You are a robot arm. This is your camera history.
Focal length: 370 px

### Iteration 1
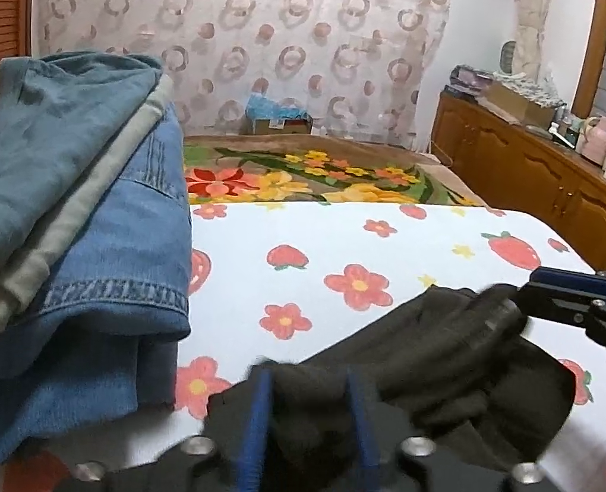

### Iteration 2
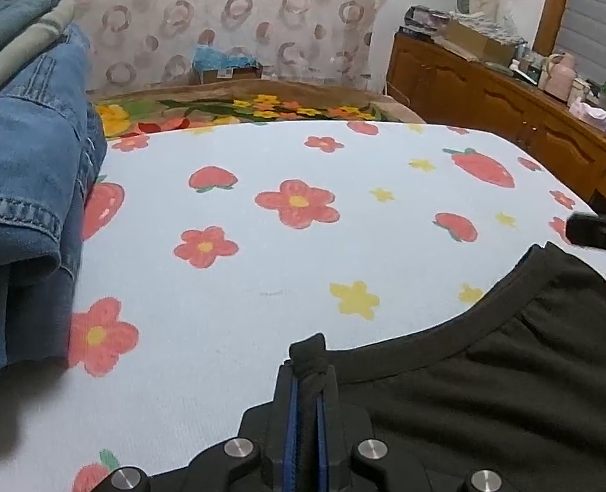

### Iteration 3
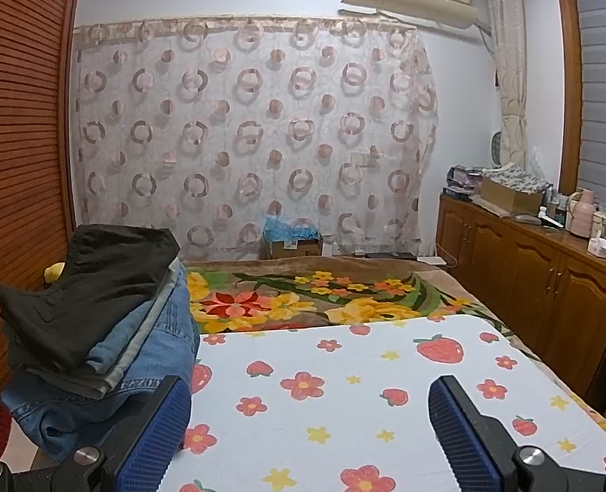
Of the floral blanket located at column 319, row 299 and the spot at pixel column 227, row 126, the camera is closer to the floral blanket located at column 319, row 299.
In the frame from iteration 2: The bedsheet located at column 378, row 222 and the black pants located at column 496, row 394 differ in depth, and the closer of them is the black pants.
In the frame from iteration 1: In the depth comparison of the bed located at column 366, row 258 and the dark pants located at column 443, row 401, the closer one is the dark pants.
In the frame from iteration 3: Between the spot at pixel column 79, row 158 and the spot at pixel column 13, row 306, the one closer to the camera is the spot at pixel column 13, row 306.
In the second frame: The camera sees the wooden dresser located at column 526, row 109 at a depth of 1295 millimetres.
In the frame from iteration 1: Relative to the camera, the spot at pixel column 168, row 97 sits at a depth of 260 millimetres.
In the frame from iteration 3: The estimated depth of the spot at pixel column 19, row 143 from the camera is 975 millimetres.
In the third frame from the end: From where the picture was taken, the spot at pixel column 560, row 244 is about 432 millimetres away.
